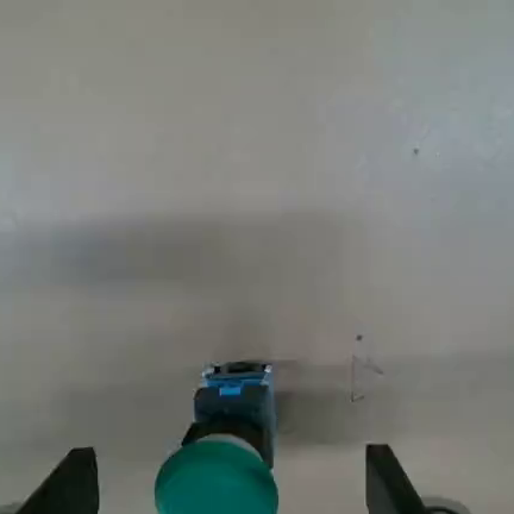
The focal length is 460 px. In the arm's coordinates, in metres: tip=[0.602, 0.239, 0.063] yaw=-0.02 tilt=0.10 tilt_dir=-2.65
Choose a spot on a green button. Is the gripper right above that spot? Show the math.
Green button: at (218, 495)
Where the gripper would land: (235, 448)
Gap right in the image ≈ -0.002 m
Gap up in the image ≈ -0.006 m
Image right, in the arm's axes = (cos(yaw), sin(yaw)) = (cos(-0.02), sin(-0.02)) = (1.000, -0.020)
Image up, in the arm's axes = (-sin(yaw), cos(yaw)) = (0.020, 1.000)
Move = gap right * image right + gap up * image up = -0.002 * (1.000, -0.020) + (-0.006) * (0.020, 1.000) = (-0.002, -0.006) m
New position = tip + move = (0.602, 0.239) + (-0.002, -0.006) = (0.600, 0.233) m
Distance to move = sqrt((-0.002)^2 + (-0.006)^2) = 0.006 m
Lined up (within 0.02 m)? 0.006 < 0.02, so yes
